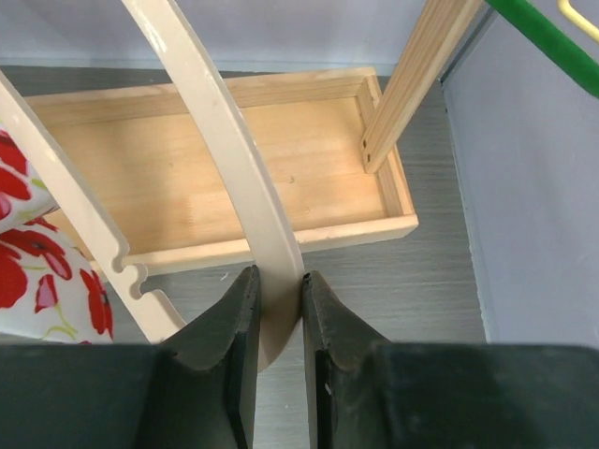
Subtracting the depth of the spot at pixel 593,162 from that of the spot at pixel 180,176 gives 146 millimeters.
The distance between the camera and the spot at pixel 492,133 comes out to 533 millimeters.
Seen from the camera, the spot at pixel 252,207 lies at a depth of 134 millimeters.
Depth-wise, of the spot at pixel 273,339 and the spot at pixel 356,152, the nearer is the spot at pixel 273,339.
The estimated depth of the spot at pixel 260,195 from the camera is 133 millimeters.
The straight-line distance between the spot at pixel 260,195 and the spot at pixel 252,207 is 5 millimeters.
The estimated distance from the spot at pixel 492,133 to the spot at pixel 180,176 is 413 millimeters.
